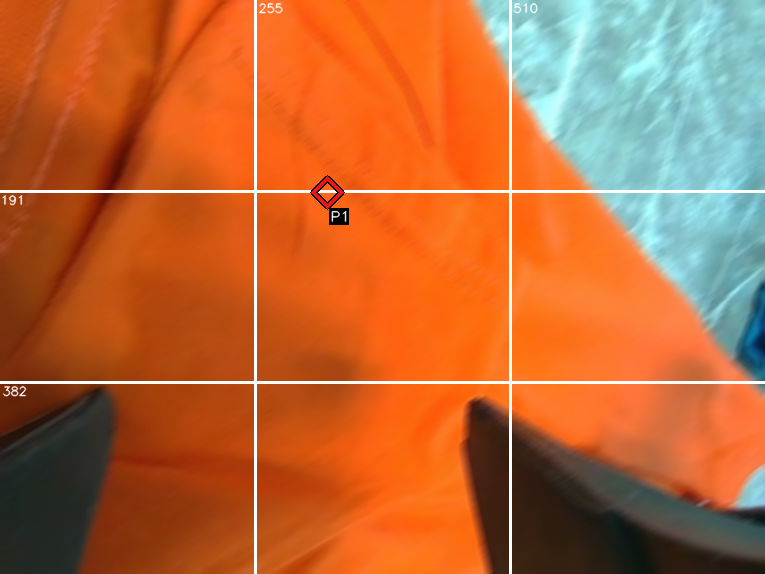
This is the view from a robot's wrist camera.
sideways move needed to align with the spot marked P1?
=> 10 millimetres right.
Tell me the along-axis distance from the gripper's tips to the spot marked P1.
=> 57 millimetres.
